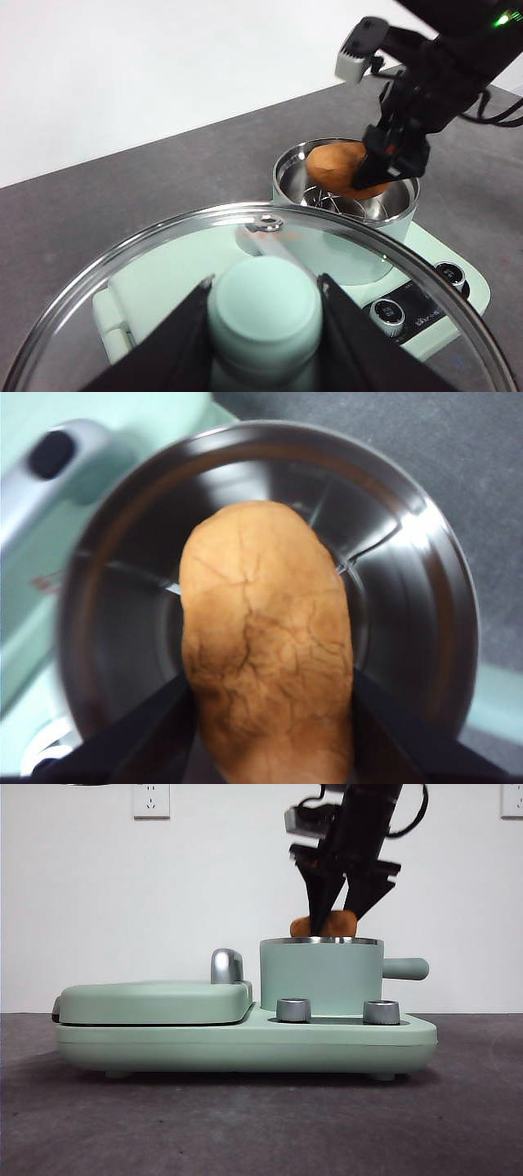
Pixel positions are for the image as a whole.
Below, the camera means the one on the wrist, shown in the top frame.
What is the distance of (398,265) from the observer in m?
0.164

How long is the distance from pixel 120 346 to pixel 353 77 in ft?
0.913

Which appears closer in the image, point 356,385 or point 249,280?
point 356,385

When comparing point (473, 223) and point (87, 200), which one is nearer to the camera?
point (473, 223)

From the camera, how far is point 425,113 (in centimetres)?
35.3

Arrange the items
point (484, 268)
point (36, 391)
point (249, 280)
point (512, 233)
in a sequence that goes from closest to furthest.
1. point (249, 280)
2. point (36, 391)
3. point (484, 268)
4. point (512, 233)

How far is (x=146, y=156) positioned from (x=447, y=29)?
558 mm

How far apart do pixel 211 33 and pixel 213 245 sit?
0.633 metres

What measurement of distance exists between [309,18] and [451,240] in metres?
0.511

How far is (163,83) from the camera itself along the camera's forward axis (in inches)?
28.63

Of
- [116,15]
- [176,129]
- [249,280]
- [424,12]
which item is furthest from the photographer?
[176,129]

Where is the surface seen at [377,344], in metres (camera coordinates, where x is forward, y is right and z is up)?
(0.083, 0.023, -0.029)

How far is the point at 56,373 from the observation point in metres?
0.139

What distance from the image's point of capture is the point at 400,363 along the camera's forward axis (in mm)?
76

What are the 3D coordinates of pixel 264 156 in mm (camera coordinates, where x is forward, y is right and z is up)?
(734, 5, 69)

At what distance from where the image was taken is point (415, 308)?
1.354 ft

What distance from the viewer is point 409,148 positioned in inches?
14.67

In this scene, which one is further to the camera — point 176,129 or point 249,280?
point 176,129

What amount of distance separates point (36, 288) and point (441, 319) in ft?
1.517

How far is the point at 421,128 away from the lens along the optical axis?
0.364 m

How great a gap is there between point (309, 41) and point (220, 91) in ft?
0.718

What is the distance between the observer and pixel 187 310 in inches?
3.92

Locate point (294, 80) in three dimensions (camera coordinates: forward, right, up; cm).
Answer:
(88.9, 7.1, 24.9)
